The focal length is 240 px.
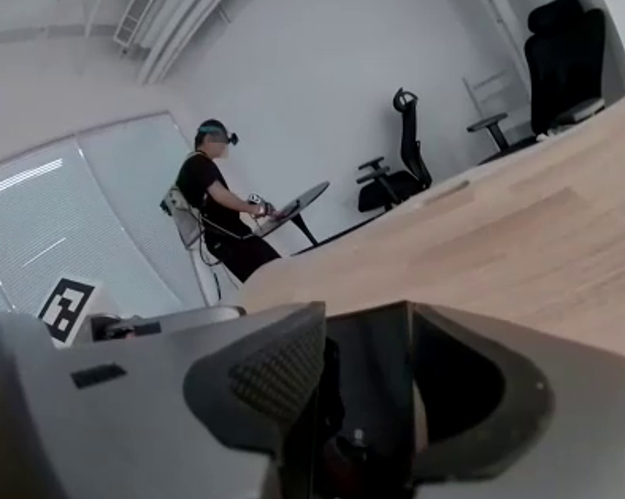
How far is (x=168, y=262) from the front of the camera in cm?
220.6

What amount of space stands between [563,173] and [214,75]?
118.49 inches

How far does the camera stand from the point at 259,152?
2.463 metres

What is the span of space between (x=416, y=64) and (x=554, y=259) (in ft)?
6.655

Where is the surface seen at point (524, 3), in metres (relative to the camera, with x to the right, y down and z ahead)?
(1.301, -1.515, 0.620)

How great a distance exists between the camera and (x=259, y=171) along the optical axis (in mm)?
2594

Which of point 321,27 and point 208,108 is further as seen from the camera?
point 208,108

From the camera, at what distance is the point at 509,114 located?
129.4 centimetres

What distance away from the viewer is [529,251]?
204 millimetres

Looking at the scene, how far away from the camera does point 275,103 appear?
82.36 inches

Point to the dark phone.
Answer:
[365, 415]

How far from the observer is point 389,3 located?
47.80 inches

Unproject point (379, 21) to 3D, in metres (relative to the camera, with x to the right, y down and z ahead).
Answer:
(0.468, -1.826, 1.330)

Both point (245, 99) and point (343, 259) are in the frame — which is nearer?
point (343, 259)

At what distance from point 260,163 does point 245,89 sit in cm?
80.9

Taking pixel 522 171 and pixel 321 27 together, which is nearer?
pixel 522 171

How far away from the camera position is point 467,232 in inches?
12.18

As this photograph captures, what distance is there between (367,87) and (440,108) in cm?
66.1
